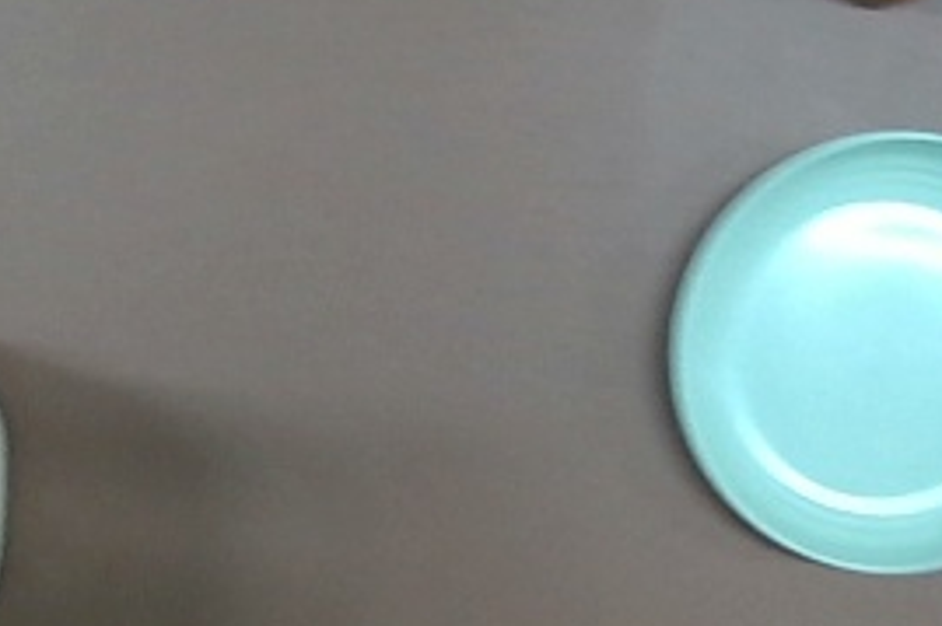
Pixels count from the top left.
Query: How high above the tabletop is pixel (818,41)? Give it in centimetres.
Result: 0.0 cm
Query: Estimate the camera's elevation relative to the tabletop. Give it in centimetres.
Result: 62.5 cm
